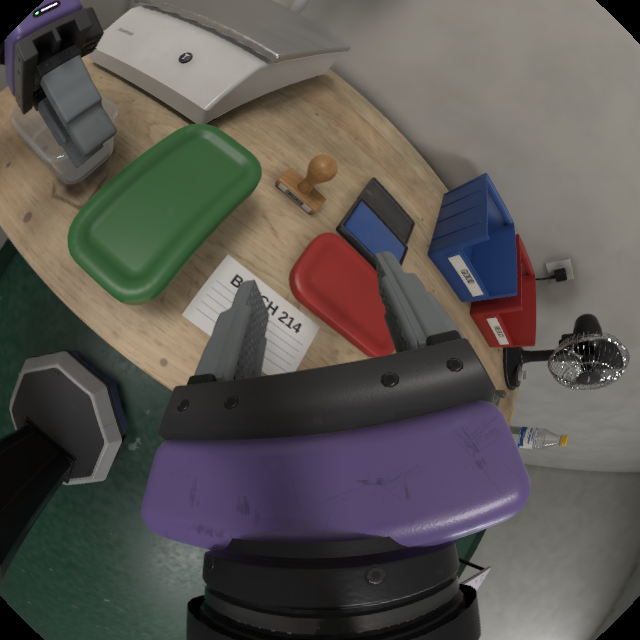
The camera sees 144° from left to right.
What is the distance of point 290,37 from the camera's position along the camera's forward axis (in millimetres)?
190

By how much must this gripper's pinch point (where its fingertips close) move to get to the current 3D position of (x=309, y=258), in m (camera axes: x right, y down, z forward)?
(-0.010, -0.046, 0.119)

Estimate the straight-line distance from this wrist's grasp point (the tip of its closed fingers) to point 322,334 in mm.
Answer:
141

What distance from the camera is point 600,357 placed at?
1.188 ft

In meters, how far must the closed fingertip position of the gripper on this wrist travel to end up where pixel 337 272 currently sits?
0.15

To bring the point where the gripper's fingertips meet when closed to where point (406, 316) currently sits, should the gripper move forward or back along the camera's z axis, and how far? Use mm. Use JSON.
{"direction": "back", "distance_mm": 59}

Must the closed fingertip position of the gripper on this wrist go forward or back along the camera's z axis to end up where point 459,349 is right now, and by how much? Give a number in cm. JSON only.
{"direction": "back", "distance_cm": 9.0}

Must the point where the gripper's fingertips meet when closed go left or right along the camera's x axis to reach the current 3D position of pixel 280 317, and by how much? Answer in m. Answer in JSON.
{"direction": "left", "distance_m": 0.040}

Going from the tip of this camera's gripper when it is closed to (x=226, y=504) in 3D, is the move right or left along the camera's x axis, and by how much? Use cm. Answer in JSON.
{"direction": "left", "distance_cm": 1.9}

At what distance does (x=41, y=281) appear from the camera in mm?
624

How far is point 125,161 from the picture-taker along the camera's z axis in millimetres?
182

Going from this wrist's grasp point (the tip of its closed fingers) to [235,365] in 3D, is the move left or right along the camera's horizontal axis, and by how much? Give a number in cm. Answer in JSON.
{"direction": "left", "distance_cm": 3.3}

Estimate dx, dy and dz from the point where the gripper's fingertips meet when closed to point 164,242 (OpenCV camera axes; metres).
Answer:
(-0.111, -0.035, 0.001)

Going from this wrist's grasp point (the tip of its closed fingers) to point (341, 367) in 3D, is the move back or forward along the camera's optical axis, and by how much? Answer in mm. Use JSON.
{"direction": "back", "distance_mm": 85}

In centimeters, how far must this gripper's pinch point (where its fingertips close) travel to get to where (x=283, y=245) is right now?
14.3

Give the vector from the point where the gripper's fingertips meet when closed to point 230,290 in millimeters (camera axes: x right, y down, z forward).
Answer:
(-86, -8, 85)

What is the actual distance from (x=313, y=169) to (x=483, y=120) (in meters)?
0.45

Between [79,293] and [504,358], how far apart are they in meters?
0.86

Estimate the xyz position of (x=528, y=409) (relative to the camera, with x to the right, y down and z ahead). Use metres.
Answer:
(1.415, 0.607, 1.243)

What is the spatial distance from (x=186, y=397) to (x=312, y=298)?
8.10 inches
